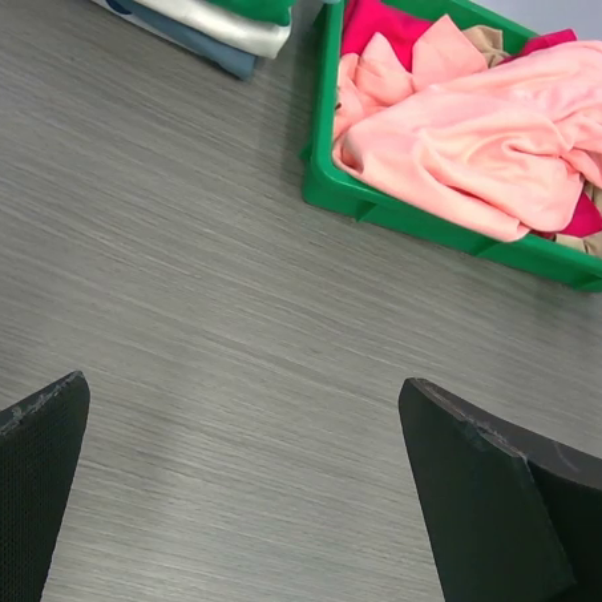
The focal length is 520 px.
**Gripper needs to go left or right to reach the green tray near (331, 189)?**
right

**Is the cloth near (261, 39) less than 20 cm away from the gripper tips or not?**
no

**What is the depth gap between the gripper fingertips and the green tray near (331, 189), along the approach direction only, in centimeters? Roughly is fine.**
25

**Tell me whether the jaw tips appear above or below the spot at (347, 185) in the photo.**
below

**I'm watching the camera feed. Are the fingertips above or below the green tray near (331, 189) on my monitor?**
below

